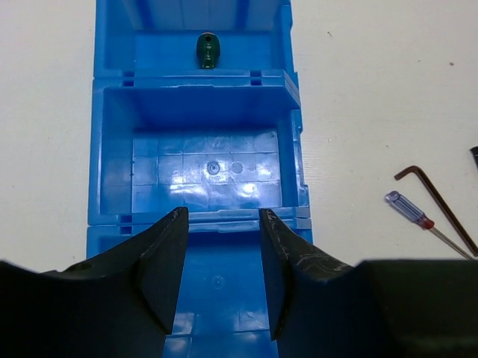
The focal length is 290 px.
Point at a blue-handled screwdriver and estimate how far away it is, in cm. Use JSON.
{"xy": [407, 209], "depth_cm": 41.0}
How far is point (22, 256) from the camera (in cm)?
37.3
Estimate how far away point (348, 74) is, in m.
0.450
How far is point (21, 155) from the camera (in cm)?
39.5
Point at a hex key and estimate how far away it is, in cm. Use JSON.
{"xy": [441, 203], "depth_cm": 42.3}
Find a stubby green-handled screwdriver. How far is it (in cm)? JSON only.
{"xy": [208, 51], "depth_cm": 40.4}
